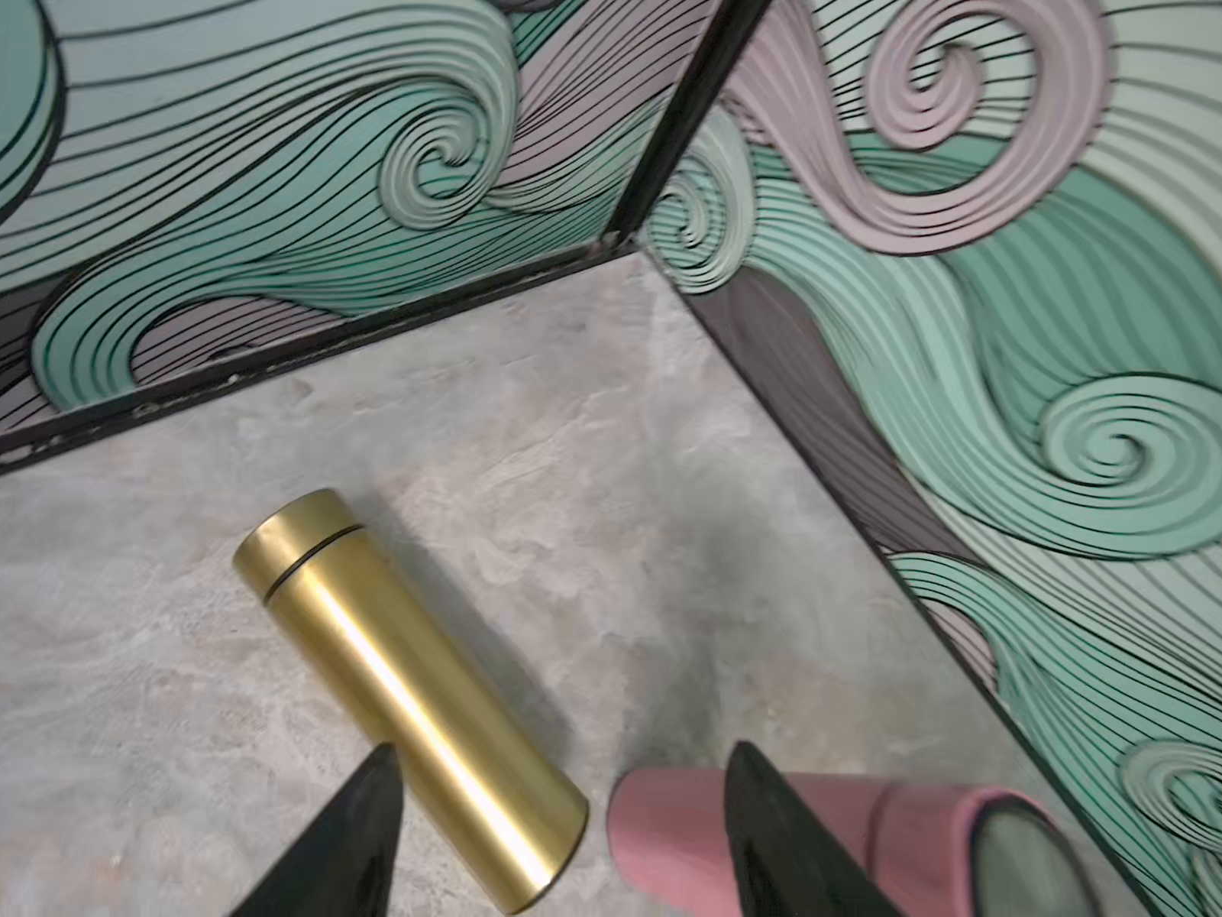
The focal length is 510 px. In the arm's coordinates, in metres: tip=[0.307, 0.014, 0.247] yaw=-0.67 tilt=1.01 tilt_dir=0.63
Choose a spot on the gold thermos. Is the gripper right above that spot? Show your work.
Gold thermos: at (410, 691)
Spot straight below the gripper: (394, 759)
Offset right in the image: about -0.004 m
Offset up in the image: about 0.028 m
Image right, in the arm's axes = (cos(yaw), sin(yaw)) = (cos(-0.67), sin(-0.67)) = (0.784, -0.621)
Image up, in the arm's axes = (-sin(yaw), cos(yaw)) = (0.621, 0.784)
Move = offset right * image right + offset up * image up = -0.004 * (0.784, -0.621) + 0.028 * (0.621, 0.784) = (0.014, 0.024) m
Target = tip + move = (0.307, 0.014) + (0.014, 0.024) = (0.321, 0.038) m
Distance to move = sqrt(0.014^2 + 0.024^2) = 0.028 m
Lined up (within 0.02 m)? 0.028 >= 0.02, so no
